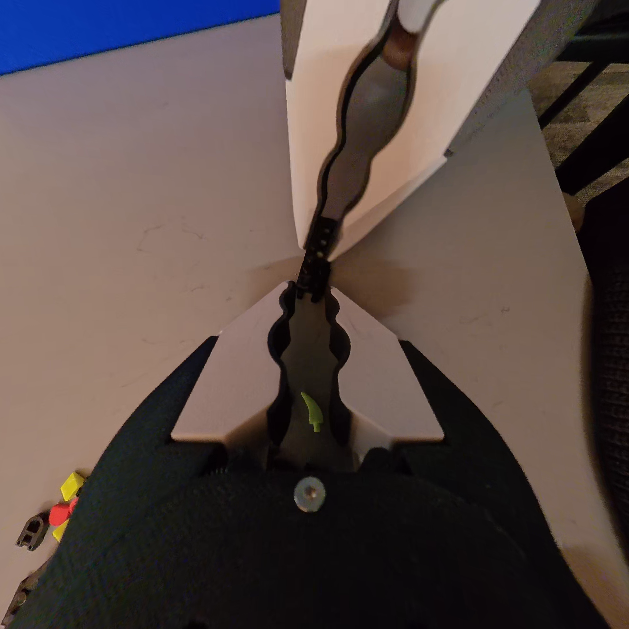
### If I'm looking through this camera, how far away is the surface at (167, 204) (centimeters)? Round it. Number only.
16

### depth check: the grey table seen at (136, 204) beyond the surface at (516, 474)?
yes

### Distance from camera to the surface at (146, 464): does it exceed 10 centimetres?
no

### How far into the scene is the surface at (344, 8), counting from the camera (centimeters)? Round it. Number only.
8

### Depth reading at the surface at (601, 16) (centimeters)? Round it. Number only.
16

### At what distance from the camera does the surface at (169, 230) appear (centimeters)? Round it. Number only.
16

